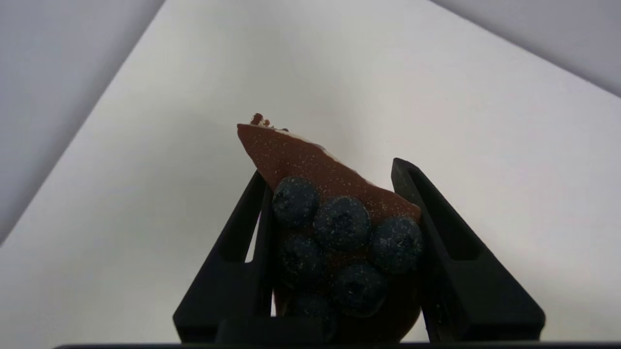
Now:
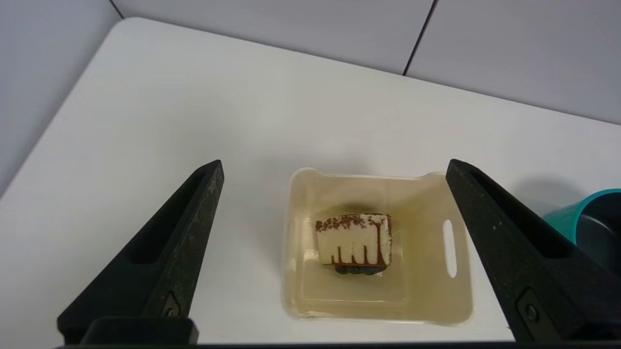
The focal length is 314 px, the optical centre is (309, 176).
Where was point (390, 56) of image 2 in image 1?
out of view
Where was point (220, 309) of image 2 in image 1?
out of view
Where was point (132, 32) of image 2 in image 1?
out of view
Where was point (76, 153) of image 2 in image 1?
[139, 160]
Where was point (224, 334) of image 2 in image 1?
out of view
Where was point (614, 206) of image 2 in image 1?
out of view
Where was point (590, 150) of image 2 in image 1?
out of view
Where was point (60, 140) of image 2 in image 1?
[115, 130]
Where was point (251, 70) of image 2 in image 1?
[446, 68]
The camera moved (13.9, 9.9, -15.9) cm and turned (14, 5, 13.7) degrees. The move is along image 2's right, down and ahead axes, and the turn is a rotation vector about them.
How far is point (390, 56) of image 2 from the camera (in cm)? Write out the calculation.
Match in image 1: out of view, so can't triangulate
Estimated depth ≈ 38.1 cm
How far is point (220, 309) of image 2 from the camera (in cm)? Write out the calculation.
Match in image 1: out of view, so can't triangulate
Estimated depth ≈ 30.2 cm
